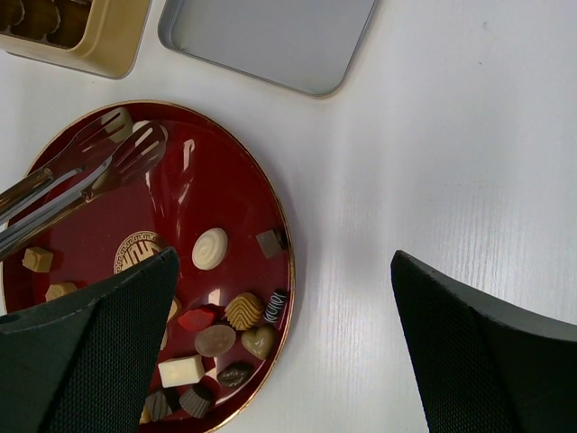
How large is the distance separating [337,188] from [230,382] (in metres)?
0.183

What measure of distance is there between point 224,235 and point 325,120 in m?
0.129

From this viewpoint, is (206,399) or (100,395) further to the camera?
(206,399)

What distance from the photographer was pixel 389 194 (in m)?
0.277

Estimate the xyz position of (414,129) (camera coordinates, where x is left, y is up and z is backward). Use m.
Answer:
(-0.097, 0.067, -0.273)

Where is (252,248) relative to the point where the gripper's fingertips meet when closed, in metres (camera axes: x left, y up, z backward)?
(0.028, -0.009, -0.150)

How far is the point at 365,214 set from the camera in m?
0.281

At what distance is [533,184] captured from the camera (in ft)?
0.823

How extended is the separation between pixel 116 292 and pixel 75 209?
0.208m

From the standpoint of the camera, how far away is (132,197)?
0.335 m

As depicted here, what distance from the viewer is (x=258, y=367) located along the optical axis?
0.294m

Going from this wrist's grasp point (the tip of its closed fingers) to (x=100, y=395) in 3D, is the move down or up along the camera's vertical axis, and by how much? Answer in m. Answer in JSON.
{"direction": "down", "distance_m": 0.028}

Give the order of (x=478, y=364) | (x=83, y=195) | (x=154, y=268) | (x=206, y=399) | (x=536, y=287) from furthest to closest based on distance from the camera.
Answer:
(x=206, y=399)
(x=83, y=195)
(x=536, y=287)
(x=154, y=268)
(x=478, y=364)

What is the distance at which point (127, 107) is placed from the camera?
316 mm

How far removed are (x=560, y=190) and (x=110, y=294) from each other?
286 mm

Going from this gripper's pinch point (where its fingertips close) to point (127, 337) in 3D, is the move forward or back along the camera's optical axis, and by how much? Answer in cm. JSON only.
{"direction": "back", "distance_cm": 4.5}

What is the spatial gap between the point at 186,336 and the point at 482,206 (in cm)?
26.6

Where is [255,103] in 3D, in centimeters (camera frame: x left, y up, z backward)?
(3.0, 9.8, -30.8)

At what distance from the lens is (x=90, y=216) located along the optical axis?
0.348 m

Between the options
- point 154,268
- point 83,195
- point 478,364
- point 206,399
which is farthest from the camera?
point 206,399

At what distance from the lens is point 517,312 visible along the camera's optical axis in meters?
0.085

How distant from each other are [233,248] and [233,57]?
170 millimetres

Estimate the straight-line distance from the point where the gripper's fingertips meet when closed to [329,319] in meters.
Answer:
0.156

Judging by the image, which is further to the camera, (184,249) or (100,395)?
(184,249)

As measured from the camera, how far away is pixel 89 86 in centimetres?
35.6

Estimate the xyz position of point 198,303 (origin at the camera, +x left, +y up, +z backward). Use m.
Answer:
(0.080, -0.077, -0.311)

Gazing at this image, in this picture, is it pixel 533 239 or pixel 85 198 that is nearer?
pixel 533 239
